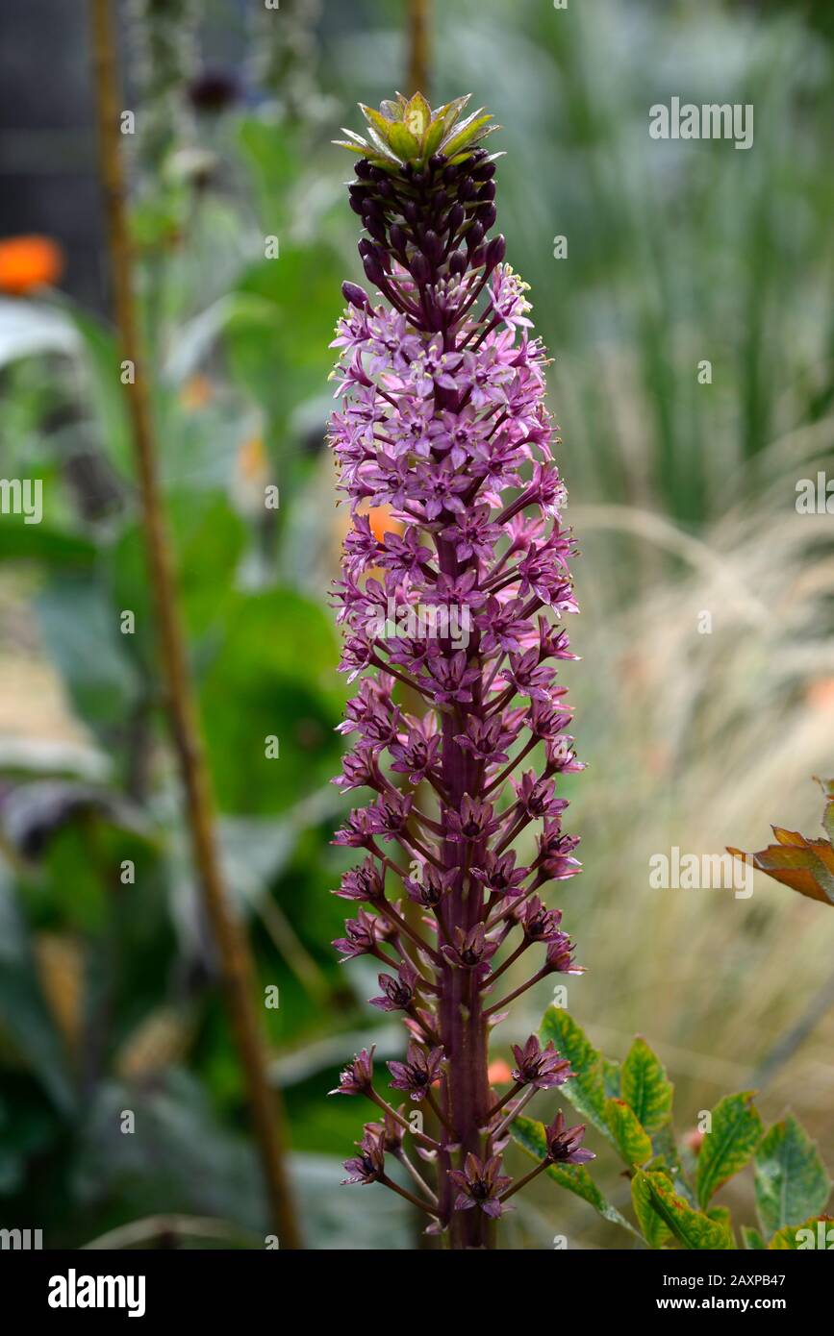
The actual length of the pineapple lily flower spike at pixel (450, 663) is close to 0.307 meters.
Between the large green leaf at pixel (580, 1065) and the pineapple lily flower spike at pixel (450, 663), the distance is 0.143 meters.
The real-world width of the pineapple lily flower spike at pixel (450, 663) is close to 0.060 meters.
